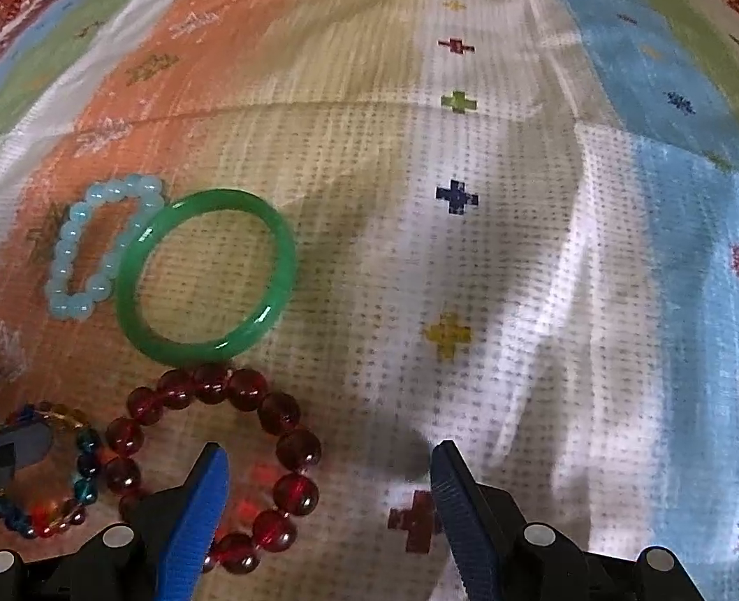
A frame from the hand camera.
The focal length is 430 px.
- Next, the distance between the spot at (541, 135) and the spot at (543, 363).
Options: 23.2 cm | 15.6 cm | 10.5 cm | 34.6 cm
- 10.5 cm
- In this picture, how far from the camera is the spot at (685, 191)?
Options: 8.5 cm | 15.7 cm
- 15.7 cm
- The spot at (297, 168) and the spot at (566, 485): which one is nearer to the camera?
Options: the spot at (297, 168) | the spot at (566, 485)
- the spot at (566, 485)
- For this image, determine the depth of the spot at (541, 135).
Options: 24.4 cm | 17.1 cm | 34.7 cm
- 17.1 cm
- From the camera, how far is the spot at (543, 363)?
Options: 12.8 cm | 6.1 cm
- 12.8 cm
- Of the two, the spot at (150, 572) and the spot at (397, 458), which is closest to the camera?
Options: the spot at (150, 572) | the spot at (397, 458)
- the spot at (150, 572)
